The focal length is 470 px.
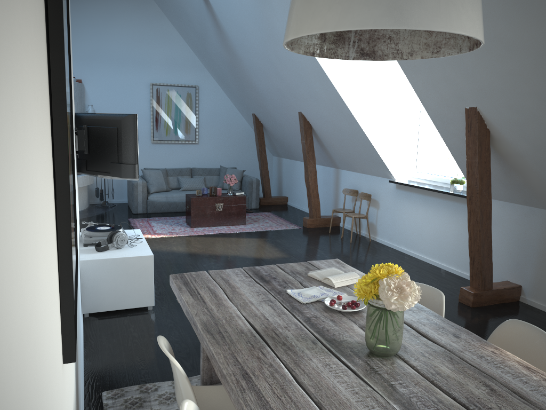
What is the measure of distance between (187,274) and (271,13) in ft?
13.6

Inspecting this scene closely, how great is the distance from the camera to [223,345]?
1.91 meters

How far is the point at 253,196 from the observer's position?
9.30 metres

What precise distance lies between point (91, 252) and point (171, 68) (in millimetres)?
6265

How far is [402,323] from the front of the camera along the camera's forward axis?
1828mm

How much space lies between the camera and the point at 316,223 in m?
7.82

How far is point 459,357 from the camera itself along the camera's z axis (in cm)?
187

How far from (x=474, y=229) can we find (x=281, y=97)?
4.17 m

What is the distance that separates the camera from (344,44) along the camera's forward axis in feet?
6.61

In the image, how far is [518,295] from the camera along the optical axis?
4.69 metres

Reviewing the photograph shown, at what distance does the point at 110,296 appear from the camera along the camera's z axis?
407 cm

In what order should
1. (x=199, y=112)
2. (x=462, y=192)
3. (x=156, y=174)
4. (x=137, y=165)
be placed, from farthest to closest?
(x=199, y=112), (x=156, y=174), (x=462, y=192), (x=137, y=165)

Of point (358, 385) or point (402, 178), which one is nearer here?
point (358, 385)

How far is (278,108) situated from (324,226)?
85.6 inches

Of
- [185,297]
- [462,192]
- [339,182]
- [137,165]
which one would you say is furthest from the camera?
[339,182]

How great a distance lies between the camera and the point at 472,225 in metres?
4.46

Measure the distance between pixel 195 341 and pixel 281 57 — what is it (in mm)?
4288

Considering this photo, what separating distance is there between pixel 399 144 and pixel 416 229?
118 cm

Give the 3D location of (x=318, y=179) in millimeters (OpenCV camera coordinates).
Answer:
(828, -465, 8690)

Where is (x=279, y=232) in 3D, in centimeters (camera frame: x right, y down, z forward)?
(10, 43, 740)

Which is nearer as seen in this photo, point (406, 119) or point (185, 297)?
point (185, 297)

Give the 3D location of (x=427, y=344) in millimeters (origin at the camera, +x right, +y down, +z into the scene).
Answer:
(647, 580, 1975)

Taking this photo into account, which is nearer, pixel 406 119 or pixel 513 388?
pixel 513 388
